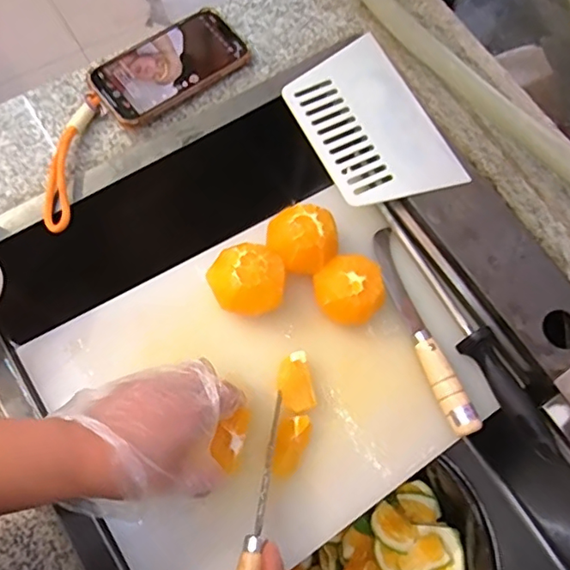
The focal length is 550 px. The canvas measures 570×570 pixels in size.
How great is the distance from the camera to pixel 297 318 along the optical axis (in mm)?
502

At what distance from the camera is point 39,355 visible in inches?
18.15

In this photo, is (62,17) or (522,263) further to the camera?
(62,17)

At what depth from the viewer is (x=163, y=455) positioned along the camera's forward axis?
361 millimetres

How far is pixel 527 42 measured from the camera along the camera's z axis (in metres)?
1.151

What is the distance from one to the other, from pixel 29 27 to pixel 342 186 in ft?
5.443

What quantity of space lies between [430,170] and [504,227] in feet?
0.283

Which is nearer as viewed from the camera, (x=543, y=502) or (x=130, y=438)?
(x=130, y=438)

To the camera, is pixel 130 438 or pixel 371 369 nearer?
pixel 130 438

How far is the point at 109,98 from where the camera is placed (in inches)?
20.45

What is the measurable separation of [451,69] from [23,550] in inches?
20.10

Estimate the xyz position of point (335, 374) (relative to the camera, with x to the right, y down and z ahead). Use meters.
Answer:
(0.045, 0.080, 0.492)

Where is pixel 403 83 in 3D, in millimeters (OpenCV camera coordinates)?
(119, -203, 557)

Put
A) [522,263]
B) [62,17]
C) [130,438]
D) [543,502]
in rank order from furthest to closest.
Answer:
[62,17] → [543,502] → [522,263] → [130,438]

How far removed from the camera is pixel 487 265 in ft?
1.632

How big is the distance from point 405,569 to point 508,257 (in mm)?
322

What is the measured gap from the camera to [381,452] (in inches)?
18.35

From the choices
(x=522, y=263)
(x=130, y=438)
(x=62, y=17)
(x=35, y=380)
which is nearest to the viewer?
(x=130, y=438)

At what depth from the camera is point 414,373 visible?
0.488 metres

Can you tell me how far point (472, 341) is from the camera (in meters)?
0.484

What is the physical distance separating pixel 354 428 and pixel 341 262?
14.4cm

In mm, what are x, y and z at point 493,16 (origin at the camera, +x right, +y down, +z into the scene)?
(457, -589, 1214)

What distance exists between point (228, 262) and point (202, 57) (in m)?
0.216
